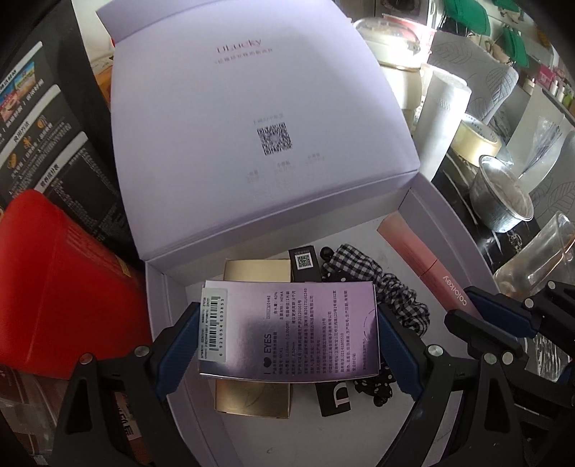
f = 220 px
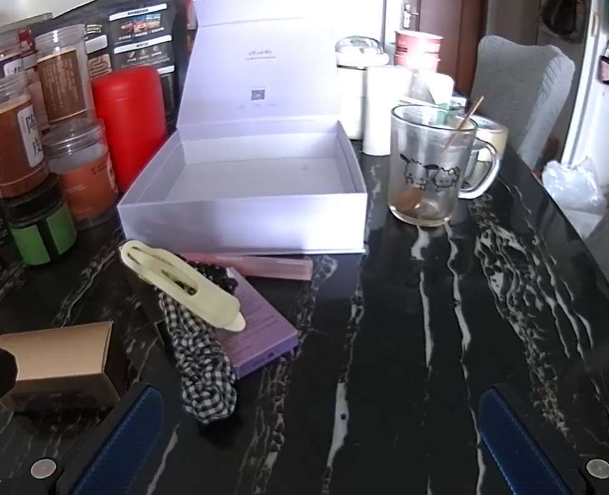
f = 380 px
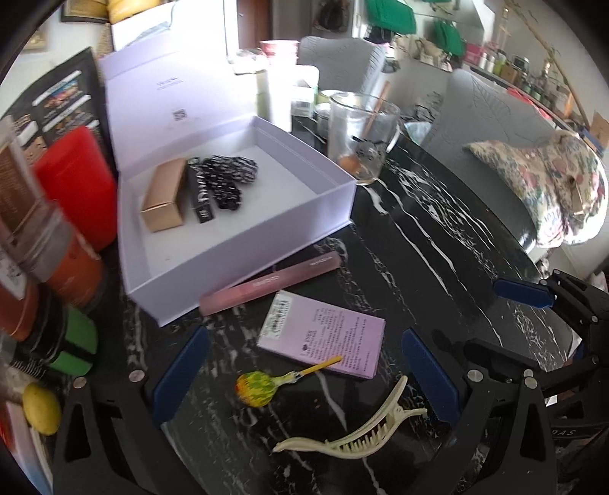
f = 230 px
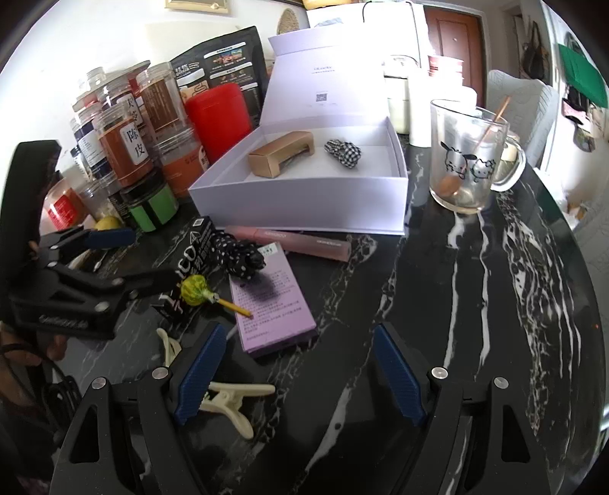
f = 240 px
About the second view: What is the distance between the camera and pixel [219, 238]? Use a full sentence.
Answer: Looking through the camera, pixel [219, 238] is about 0.334 metres away.
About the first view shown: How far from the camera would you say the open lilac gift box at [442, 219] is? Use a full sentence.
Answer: The camera's distance to the open lilac gift box at [442, 219] comes out to 0.142 metres.
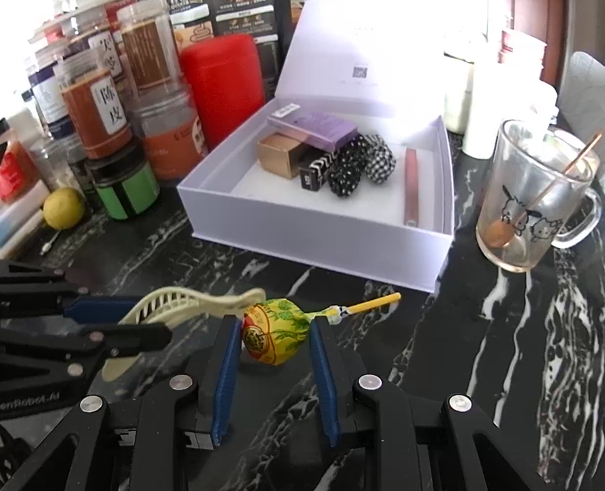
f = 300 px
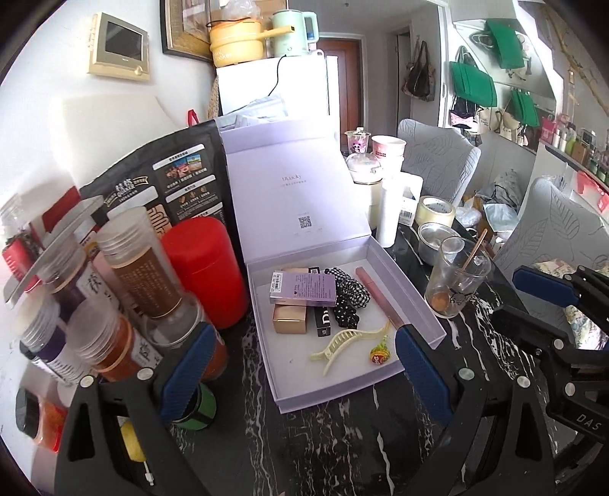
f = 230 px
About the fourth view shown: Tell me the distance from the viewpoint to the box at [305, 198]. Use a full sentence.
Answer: The box at [305, 198] has a depth from the camera of 0.207 metres.
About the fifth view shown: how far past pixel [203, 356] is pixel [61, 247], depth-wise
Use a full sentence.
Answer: The camera's distance to pixel [61, 247] is greater than its distance to pixel [203, 356] by 0.194 metres.
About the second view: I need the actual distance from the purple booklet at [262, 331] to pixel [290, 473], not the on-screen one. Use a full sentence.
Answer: The distance separating the purple booklet at [262, 331] and pixel [290, 473] is roughly 0.097 metres.
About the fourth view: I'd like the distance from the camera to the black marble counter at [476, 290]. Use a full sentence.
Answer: The camera's distance to the black marble counter at [476, 290] comes out to 0.149 metres.
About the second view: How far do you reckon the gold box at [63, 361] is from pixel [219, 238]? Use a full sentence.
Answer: The distance of the gold box at [63, 361] from pixel [219, 238] is about 0.175 metres.
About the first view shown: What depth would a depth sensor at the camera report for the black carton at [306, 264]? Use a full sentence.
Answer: The picture puts the black carton at [306, 264] at a depth of 0.150 metres.
